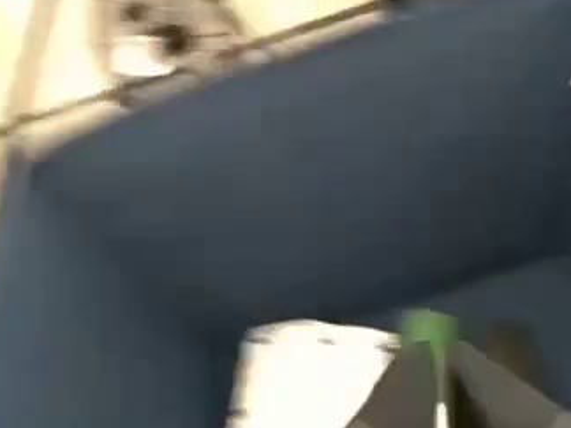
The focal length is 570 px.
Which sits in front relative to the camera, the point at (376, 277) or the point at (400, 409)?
The point at (400, 409).
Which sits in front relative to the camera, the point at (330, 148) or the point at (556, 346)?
The point at (330, 148).
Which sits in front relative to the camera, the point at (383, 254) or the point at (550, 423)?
The point at (550, 423).
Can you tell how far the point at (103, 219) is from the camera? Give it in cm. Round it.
35 cm.
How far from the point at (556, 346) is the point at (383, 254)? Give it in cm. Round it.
15 cm.
